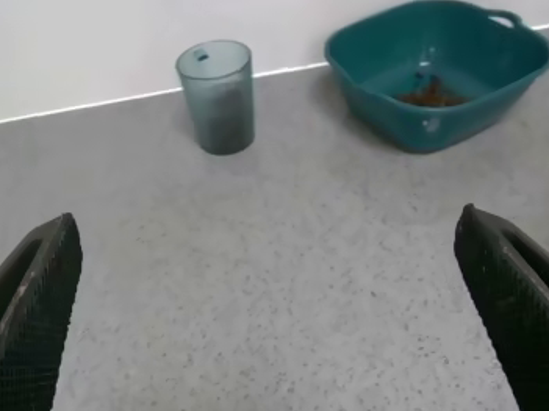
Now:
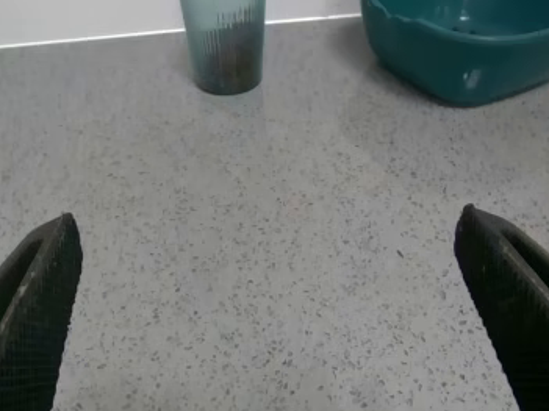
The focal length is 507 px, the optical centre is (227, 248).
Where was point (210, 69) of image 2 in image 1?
[211, 136]
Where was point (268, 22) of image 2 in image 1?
[256, 80]
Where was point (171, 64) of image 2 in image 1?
[176, 126]
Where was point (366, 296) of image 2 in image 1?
[349, 332]
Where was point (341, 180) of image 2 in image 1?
[325, 230]
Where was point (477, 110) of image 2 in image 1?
[436, 155]
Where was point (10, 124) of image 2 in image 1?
[46, 194]
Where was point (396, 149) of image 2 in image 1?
[369, 197]
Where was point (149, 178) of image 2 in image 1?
[170, 239]
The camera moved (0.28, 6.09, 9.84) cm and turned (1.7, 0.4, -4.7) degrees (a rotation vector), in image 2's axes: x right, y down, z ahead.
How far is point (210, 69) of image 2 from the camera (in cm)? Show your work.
In image 1: (211, 136)
Lens distortion: small
Without the rotation = (211, 136) rotated by (-1.7, -0.4, 4.7) degrees = (216, 151)
Shift in y = 151 - 69 = 82 px
Pixels from centre = 151 - 248 = -97 px
Depth = (focal length · move down - pixels from centre · move ahead) / shift = (507 · 6.09 - (-97) · 9.84) / 82 = (3087.63 - (-954.48)) / 82 = 4042.11 / 82 = 49.3 cm
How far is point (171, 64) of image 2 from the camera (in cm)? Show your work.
In image 1: (176, 126)
Lens distortion: small
Without the rotation = (176, 126) rotated by (-1.7, -0.4, 4.7) degrees = (182, 138)
Shift in y = 138 - 64 = 74 px
Pixels from centre = 138 - 248 = -110 px
Depth = (focal length · move down - pixels from centre · move ahead) / shift = (507 · 6.09 - (-110) · 9.84) / 74 = (3087.63 - (-1082.4)) / 74 = 4170.03 / 74 = 56.4 cm
